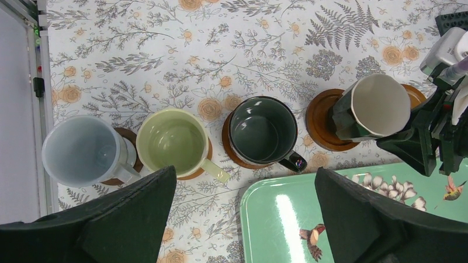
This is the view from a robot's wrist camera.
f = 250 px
In the gripper's forward direction, the gap from the tips to the coaster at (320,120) measures 0.22 m.
